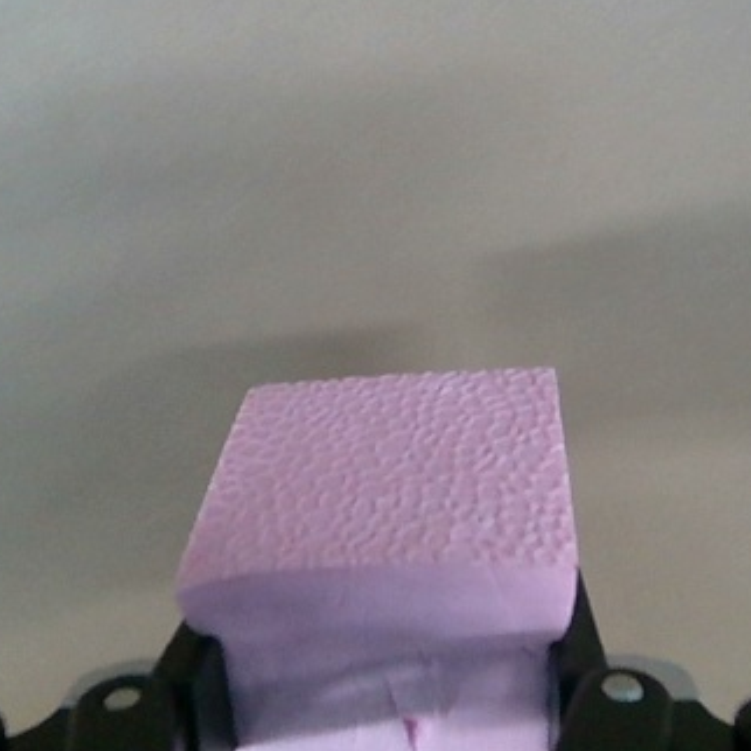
- How far is the pale pink block at [385, 521] from where the picture was taken?
[A] 270mm
[B] 64mm
[C] 132mm
- C
- Give your best guess for how wide the pale pink block at [385, 521] is.
[A] 56mm
[B] 81mm
- A
